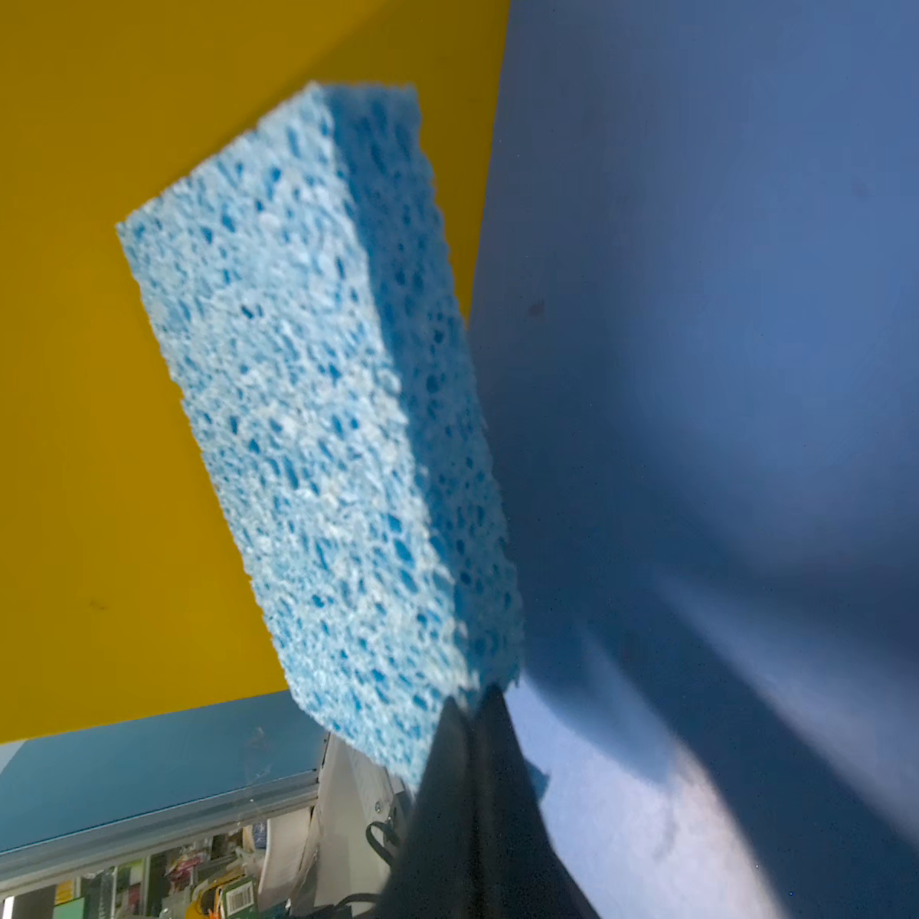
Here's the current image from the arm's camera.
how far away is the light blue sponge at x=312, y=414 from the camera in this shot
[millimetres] Somewhere near 90 millimetres.
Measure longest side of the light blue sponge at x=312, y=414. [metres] Best guess, 0.117 metres.
